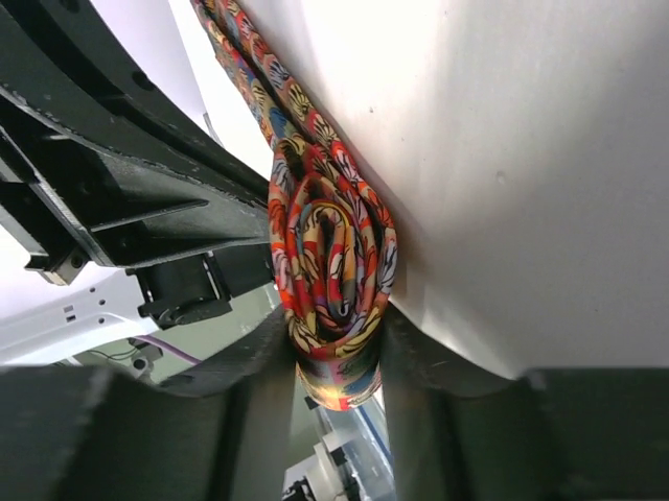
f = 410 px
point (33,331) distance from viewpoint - 38 centimetres.
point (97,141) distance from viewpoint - 13 centimetres.
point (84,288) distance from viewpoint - 41 centimetres.
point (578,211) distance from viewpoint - 7 centimetres.
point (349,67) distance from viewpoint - 13 centimetres.
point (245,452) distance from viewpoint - 7 centimetres.
